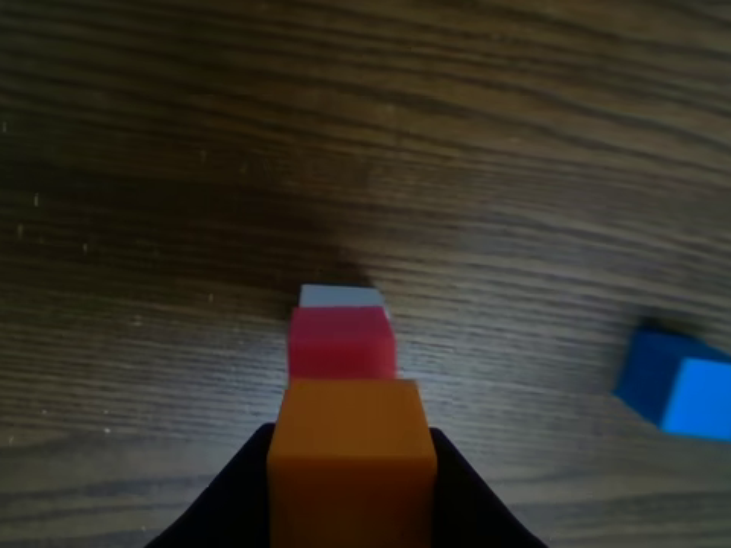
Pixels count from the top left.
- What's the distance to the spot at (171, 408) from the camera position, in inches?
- 6.7 in
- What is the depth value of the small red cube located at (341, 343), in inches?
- 4.9 in
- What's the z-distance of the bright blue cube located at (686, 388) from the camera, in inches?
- 6.2 in
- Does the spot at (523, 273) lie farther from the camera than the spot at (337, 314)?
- Yes
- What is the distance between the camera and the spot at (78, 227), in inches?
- 6.0 in
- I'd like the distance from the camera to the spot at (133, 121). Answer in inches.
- 5.8 in
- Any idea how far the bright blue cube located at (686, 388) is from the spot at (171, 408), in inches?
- 6.6 in
